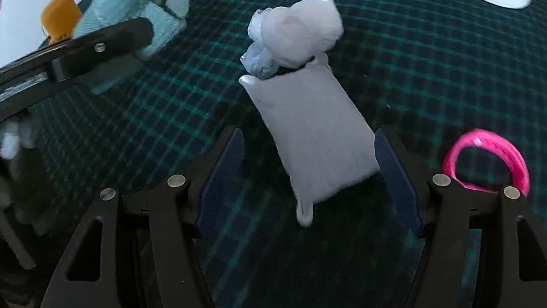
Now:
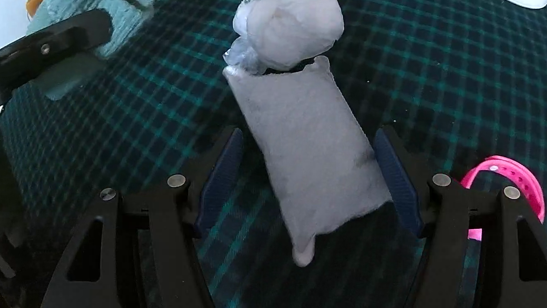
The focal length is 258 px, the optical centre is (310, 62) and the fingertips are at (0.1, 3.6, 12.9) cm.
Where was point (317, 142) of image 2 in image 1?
[322, 131]
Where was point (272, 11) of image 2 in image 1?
[282, 18]
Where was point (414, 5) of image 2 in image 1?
[404, 11]
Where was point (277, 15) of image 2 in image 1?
[286, 21]
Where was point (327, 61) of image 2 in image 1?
[328, 60]
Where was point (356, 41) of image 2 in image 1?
[354, 42]
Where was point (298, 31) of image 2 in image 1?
[305, 32]
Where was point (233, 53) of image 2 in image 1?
[249, 56]
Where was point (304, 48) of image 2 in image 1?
[311, 46]
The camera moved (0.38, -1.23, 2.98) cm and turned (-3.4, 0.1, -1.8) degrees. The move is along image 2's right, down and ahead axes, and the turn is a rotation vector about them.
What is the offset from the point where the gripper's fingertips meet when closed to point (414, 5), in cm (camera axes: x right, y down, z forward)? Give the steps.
In image 1: (404, 11)
Lens distortion: small
Without the rotation = (404, 11) rotated by (3.4, -0.1, 1.8) degrees = (407, -2)
Shift in x = 407 - 414 = -7 px, too small to triangulate
Depth ≈ 20.2 cm
Right of the camera ≈ 8.8 cm
Down from the camera ≈ -4.8 cm
From the fingertips = (right, down, depth) - fingertips = (8.8, -4.8, 20.2) - (0.1, 3.6, 12.9) = (8.7, -8.4, 7.3) cm
Between the fingers? no
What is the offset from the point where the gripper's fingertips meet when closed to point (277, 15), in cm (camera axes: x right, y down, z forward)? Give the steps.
In image 1: (286, 21)
Lens distortion: small
Without the rotation = (286, 21) rotated by (3.4, -0.1, 1.8) degrees = (287, 4)
Shift in y = 4 - 15 = -11 px
Pixels from centre = 4 - 62 = -58 px
Depth = (focal length * move down - pixels from centre * move ahead) / shift = (258 * (-1.23) - (-58) * 2.98) / (-11) = (-317.34 - (-172.84)) / (-11) = -144.5 / (-11) = 13.1 cm
Right of the camera = (x - centre x) * depth / focal length = (277 - 310) * 13.1 / 258 = -1.7 cm
Down from the camera = (y - centre y) * depth / focal length = (15 - 62) * 13.1 / 258 = -2.4 cm
From the fingertips = (right, down, depth) - fingertips = (-1.7, -2.4, 13.1) - (0.1, 3.6, 12.9) = (-1.8, -6.0, 0.2) cm
Between the fingers? no
